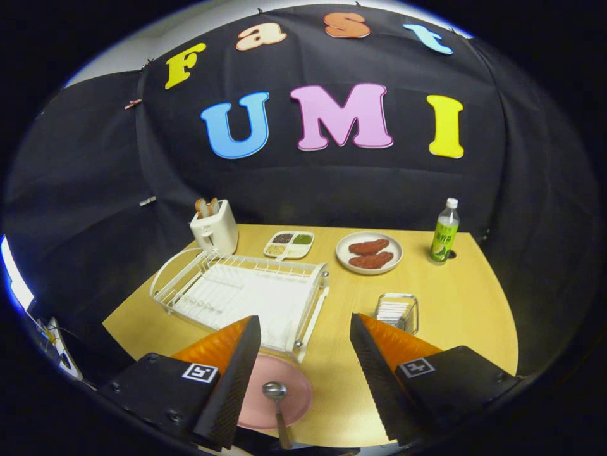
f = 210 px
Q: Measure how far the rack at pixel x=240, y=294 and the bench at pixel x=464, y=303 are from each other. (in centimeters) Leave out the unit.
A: 56.8
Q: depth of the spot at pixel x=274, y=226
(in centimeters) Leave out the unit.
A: 84.3
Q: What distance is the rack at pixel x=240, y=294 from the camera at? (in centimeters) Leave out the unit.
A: 50.3
